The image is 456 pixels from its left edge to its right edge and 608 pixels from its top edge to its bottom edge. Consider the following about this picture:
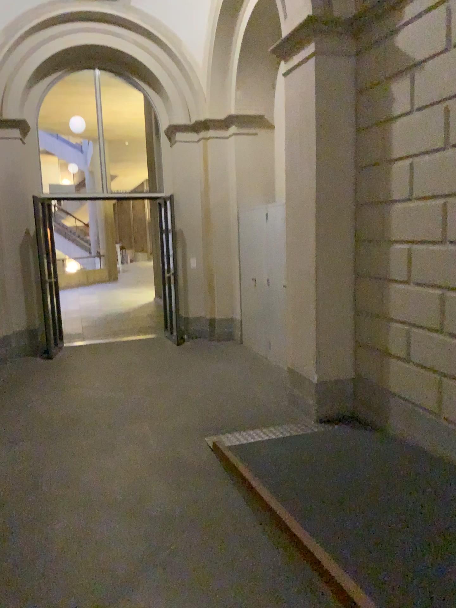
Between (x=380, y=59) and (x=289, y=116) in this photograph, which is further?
(x=289, y=116)

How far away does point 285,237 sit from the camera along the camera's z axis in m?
4.17

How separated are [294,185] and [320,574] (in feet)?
9.38

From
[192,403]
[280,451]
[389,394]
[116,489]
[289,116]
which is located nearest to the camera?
[116,489]

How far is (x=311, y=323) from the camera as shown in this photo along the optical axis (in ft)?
13.8

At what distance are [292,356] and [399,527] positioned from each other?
217 centimetres

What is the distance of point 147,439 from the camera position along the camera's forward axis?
12.7 feet

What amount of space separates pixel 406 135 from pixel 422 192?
0.42 m

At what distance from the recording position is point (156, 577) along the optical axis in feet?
7.75

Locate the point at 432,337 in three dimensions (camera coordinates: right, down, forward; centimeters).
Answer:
(134, 26, 329)

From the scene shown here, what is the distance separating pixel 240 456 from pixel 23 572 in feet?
4.73

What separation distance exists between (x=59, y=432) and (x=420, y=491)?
8.98 feet

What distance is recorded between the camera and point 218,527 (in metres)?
2.73

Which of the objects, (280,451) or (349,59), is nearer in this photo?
(280,451)

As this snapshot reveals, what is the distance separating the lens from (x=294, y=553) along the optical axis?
2346 mm

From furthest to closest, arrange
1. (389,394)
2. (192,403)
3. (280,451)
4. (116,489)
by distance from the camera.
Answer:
1. (192,403)
2. (389,394)
3. (280,451)
4. (116,489)

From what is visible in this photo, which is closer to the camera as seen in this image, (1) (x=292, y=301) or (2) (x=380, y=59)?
(2) (x=380, y=59)

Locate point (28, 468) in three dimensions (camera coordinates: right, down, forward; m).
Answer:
(-1.37, 1.17, 3.47)

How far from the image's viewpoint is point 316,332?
4211 mm

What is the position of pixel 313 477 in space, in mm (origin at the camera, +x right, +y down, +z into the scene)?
(517, 1077, 3014)

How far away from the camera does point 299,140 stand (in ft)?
13.0

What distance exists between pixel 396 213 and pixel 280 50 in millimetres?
1725

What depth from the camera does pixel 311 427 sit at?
4.04m
